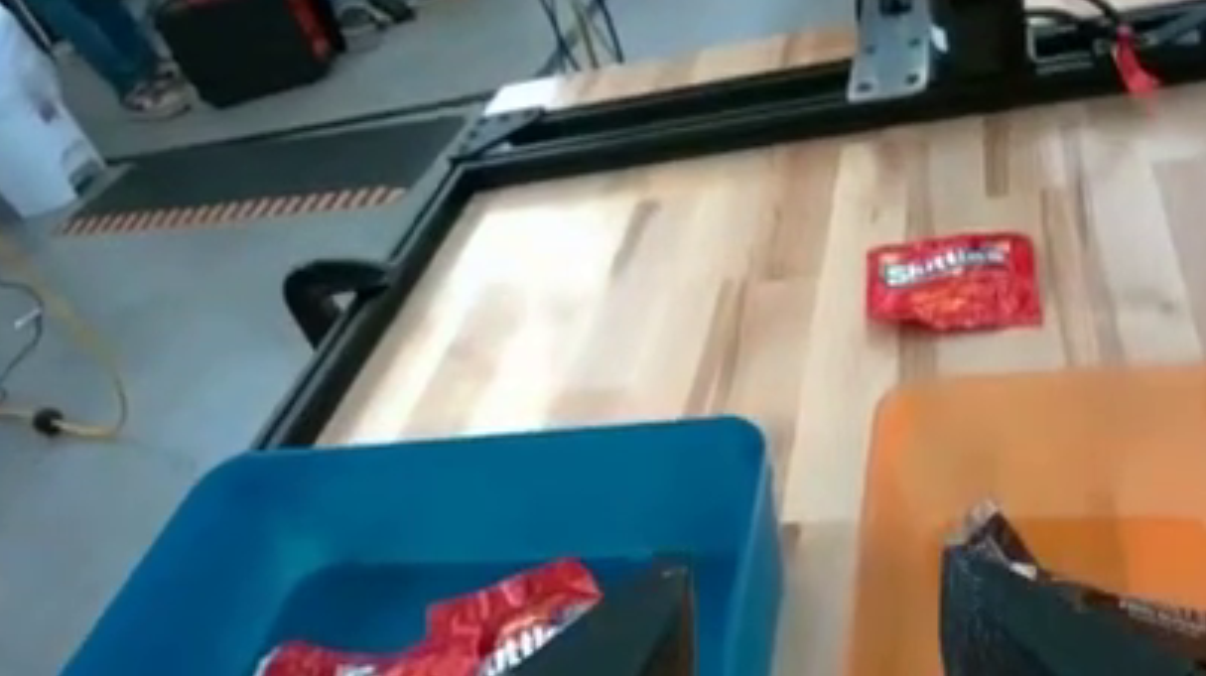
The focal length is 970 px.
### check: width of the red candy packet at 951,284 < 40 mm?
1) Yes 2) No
2

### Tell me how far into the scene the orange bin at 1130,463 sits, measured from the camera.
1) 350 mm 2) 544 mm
1

